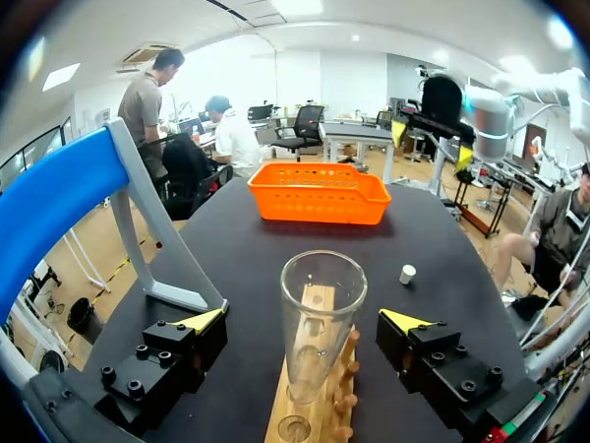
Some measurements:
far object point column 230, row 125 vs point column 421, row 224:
Point column 230, row 125
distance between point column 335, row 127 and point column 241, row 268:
1.94 metres
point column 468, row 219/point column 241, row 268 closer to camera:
Point column 241, row 268
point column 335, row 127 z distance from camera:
1.91 metres
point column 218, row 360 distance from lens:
0.20 metres
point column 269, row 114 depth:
2.20 metres
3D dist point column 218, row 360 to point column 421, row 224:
0.48 metres
